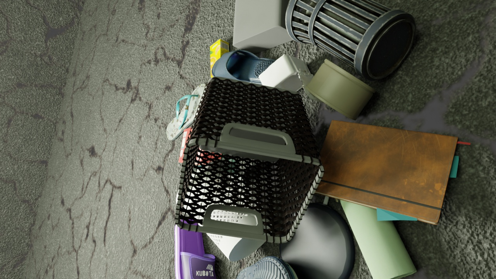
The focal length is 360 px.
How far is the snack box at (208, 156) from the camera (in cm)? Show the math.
Edges: (178, 157), (220, 157)
Real span ≈ 12.8 cm
Span in pixels = 220 - 178 = 42 px
Distance from the camera = focal length * real span / span in pixels = 360 * 12.8 / 42 = 109.7 cm
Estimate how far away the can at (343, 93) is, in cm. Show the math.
Edges: (314, 75), (364, 106)
Real span ≈ 12.6 cm
Span in pixels = sqrt((364 - 314)^2 + (106 - 75)^2) = 59 px
Distance from the camera = focal length * real span / span in pixels = 360 * 12.6 / 59 = 76.9 cm
